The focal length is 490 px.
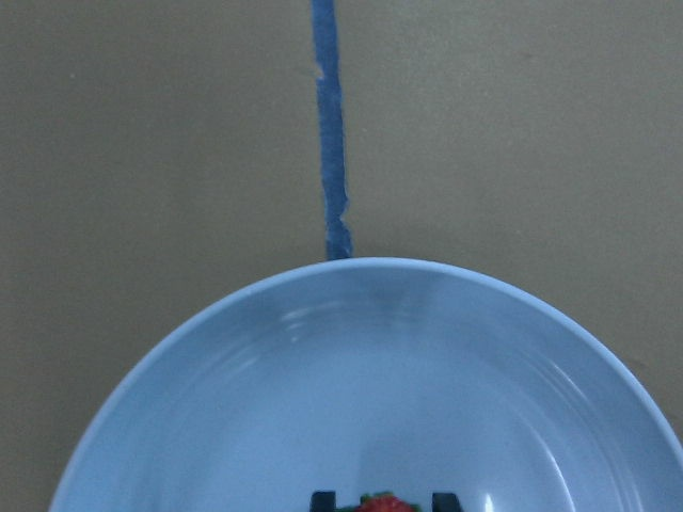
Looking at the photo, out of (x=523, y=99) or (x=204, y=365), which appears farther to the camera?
(x=523, y=99)

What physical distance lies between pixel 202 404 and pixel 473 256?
117mm

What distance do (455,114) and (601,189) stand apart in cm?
6.6

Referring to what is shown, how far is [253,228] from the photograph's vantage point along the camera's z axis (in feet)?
0.637

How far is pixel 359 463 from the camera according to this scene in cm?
18.1

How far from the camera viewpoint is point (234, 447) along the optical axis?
182 millimetres

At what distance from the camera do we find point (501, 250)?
0.644 feet

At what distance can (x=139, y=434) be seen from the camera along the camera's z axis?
0.173 meters

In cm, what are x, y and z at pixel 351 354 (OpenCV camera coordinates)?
(0.4, 3.8, 18.6)

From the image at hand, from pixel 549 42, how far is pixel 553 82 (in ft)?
0.059

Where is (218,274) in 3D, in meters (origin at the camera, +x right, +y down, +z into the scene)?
(-0.048, 0.008, 0.192)

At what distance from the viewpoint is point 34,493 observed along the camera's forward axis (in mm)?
179

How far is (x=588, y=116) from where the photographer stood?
20.3cm

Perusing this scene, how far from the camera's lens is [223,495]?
0.180 metres

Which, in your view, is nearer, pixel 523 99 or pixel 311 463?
pixel 311 463

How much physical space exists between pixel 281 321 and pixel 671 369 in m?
0.152

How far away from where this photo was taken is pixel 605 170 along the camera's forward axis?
0.657 ft

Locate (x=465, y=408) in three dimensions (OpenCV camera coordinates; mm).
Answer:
(46, 58, 184)

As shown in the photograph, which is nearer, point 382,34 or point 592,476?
point 592,476

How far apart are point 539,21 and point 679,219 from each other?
10.0 centimetres

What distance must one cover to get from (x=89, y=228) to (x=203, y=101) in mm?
68
